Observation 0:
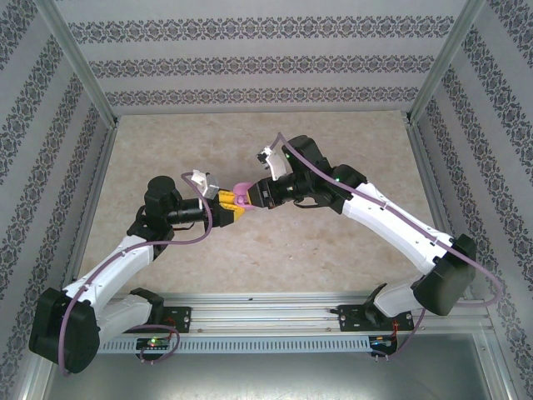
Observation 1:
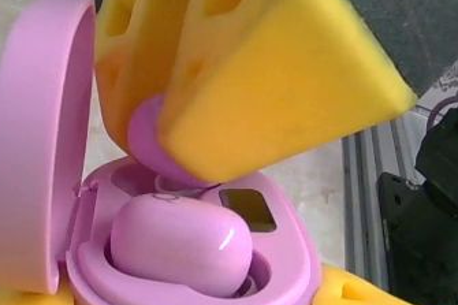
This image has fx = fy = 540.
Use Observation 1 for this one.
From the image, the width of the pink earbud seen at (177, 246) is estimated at 0.5 inches.
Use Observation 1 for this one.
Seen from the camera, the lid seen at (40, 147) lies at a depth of 2.4 inches.
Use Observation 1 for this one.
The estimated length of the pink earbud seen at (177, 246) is 0.8 inches.
